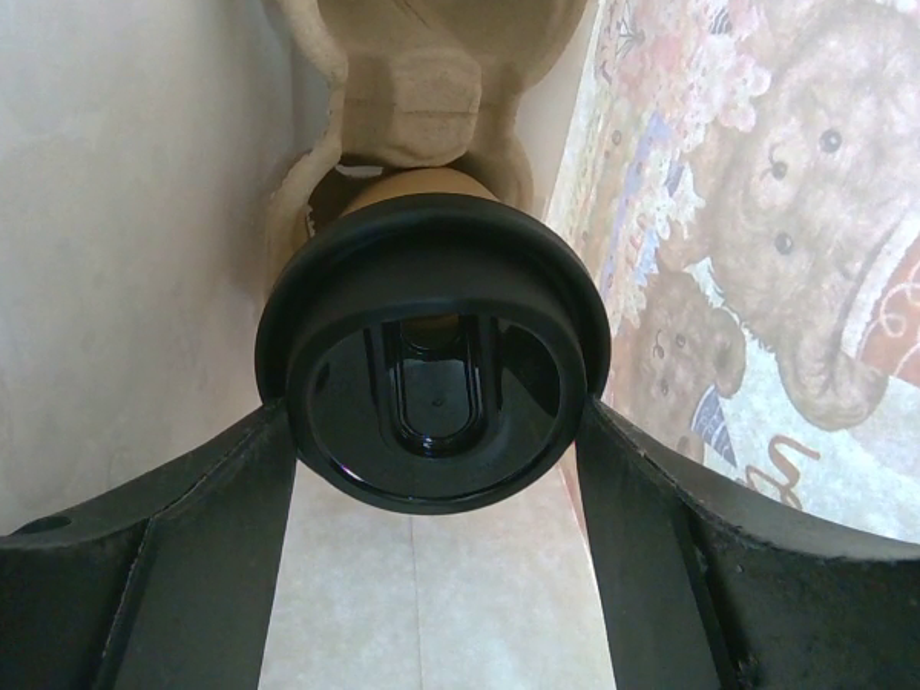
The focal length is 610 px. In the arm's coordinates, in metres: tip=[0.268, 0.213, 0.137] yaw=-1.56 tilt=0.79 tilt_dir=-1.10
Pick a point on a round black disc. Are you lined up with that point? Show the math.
Round black disc: pixel (430, 247)
Going straight down, the gripper lands at: (435, 404)
Gap right in the picture: about 0.001 m
Gap up in the picture: about 0.040 m
Picture right, in the arm's axes = (cos(yaw), sin(yaw)) = (cos(-1.56), sin(-1.56)) = (0.011, -1.000)
Picture up, in the arm's axes = (-sin(yaw), cos(yaw)) = (1.000, 0.011)
Move = gap right * picture right + gap up * picture up = 0.001 * (0.011, -1.000) + 0.040 * (1.000, 0.011) = (0.040, -0.001) m
Goal = tip + move = (0.268, 0.213) + (0.040, -0.001) = (0.308, 0.212) m
Length of the move = sqrt(0.040^2 + (-0.001)^2) = 0.040 m
Lined up (within 0.02 m)? 0.040 >= 0.02, so no
